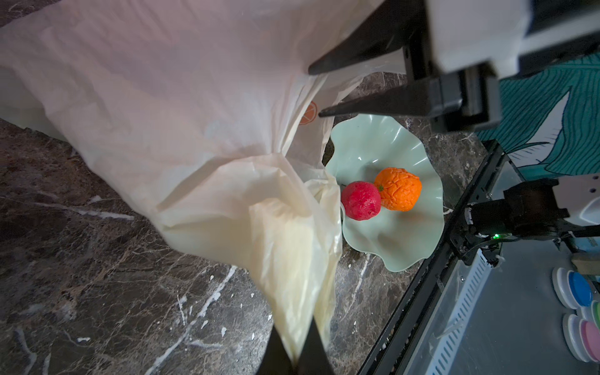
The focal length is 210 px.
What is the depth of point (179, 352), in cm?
21.8
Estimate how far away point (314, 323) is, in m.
0.07
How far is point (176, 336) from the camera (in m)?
0.22
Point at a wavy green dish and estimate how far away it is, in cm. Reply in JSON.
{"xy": [373, 143], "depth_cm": 36.9}
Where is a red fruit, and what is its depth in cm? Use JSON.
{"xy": [361, 198], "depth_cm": 29.7}
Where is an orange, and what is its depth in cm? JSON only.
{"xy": [398, 185], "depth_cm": 32.2}
